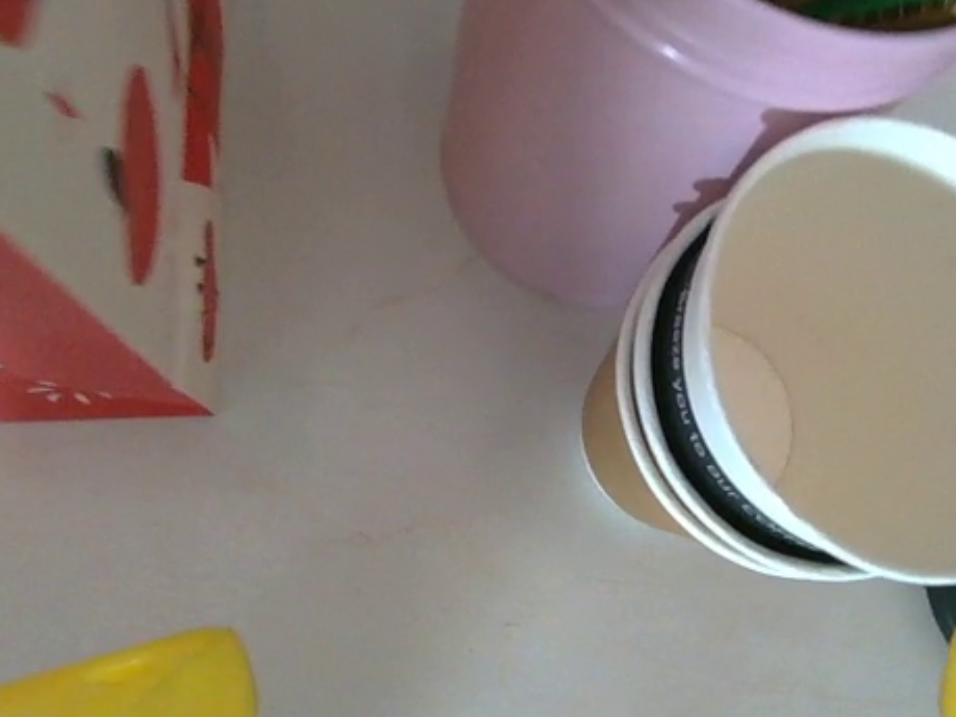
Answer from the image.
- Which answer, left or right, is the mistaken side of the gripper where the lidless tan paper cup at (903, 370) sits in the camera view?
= left
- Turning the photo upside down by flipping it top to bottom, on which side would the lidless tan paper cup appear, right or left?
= right
